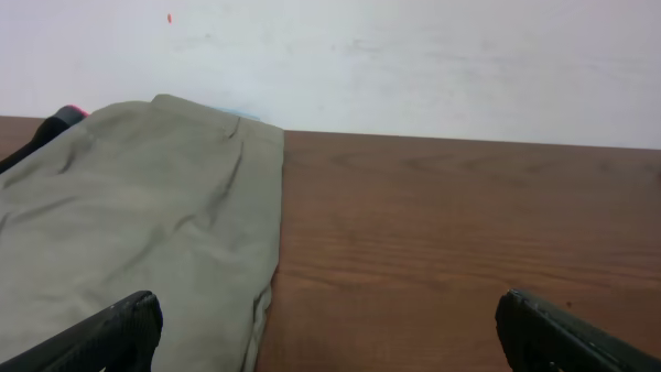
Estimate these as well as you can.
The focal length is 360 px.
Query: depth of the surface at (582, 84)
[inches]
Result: 23.7in
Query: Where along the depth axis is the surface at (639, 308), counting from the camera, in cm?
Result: 32.5cm
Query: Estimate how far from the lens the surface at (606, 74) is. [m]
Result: 0.596m
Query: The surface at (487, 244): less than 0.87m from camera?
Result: yes
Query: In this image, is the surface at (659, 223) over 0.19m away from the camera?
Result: yes
